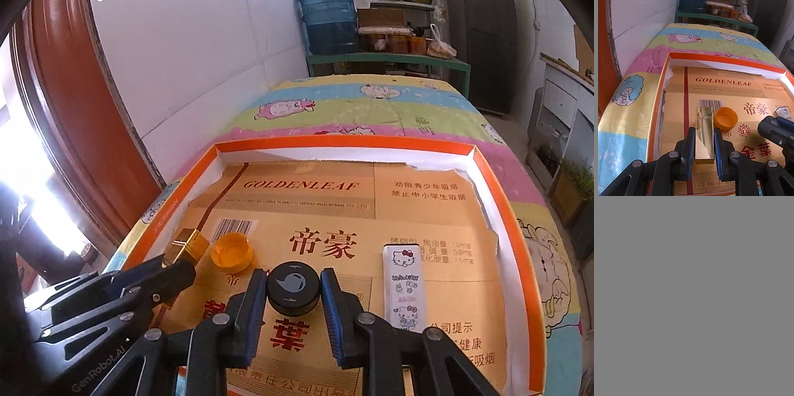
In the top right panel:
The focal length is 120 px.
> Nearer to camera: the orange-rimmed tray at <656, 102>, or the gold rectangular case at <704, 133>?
That would be the gold rectangular case.
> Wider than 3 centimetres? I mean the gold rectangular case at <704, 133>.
Nope
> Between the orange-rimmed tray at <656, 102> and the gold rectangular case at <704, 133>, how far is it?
About 6.7 centimetres.
